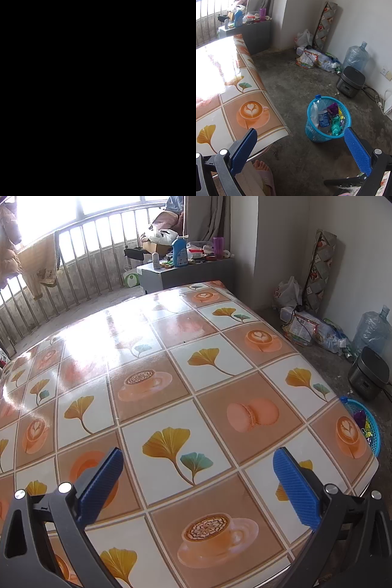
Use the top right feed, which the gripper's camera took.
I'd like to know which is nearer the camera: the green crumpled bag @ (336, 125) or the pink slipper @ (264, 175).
the pink slipper

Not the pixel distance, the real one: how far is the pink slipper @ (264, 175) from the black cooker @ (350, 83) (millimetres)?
roughly 906 mm

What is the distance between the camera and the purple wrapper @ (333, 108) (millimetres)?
roughly 586 mm

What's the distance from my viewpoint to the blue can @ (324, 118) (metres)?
roughly 0.554 m

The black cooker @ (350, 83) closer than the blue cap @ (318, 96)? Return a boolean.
false

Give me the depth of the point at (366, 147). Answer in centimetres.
roughly 6.8 cm

